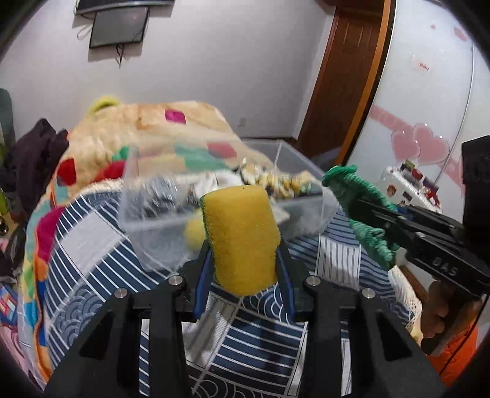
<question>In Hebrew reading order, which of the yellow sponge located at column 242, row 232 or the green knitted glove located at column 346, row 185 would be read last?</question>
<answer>the yellow sponge</answer>
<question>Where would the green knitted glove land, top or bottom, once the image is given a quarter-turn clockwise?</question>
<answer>bottom</answer>
